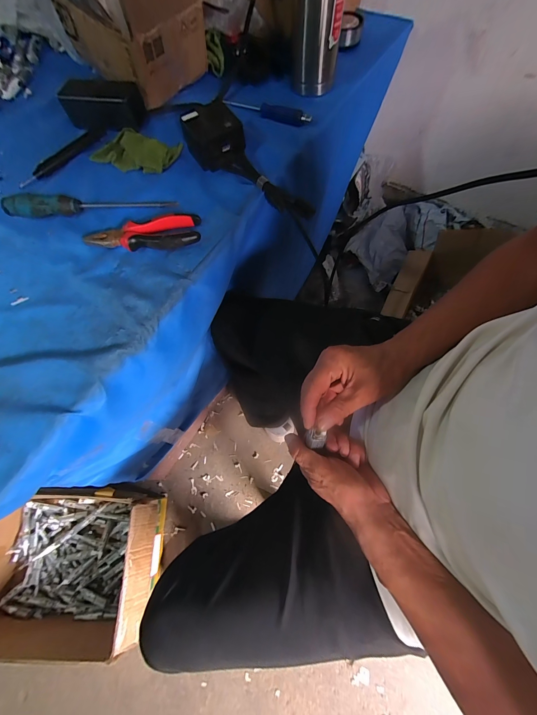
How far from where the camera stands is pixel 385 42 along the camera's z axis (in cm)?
56.3

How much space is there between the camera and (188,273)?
37.8 centimetres

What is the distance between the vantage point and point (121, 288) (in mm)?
366

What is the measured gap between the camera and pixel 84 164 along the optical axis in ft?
1.541

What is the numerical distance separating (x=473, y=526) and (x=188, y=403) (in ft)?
1.917

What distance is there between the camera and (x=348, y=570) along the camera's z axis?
1.058 ft

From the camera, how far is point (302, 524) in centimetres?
36.6

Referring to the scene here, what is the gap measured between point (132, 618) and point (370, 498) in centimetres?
65.6

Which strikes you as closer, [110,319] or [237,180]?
[110,319]

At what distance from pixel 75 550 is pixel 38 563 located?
0.318 ft

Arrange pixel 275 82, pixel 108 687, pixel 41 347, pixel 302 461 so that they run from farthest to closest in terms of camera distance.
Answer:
pixel 108 687, pixel 275 82, pixel 41 347, pixel 302 461

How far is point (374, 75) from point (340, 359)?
635mm

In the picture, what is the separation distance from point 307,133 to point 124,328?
417mm

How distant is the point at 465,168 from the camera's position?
73.5 centimetres

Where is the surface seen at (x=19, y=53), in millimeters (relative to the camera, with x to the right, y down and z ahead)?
(-519, -636, 592)

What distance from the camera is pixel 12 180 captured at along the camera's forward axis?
1.550 ft

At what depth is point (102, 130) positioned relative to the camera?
49.8 cm

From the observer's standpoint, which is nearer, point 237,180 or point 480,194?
point 237,180

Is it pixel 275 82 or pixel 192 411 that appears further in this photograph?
pixel 192 411

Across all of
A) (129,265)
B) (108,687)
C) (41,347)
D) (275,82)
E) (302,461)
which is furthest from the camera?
(108,687)

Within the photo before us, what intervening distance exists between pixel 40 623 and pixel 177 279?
3.040ft

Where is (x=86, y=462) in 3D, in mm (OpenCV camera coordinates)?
(-312, 181, 486)

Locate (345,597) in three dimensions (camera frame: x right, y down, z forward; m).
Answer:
(0.083, 0.258, 0.305)
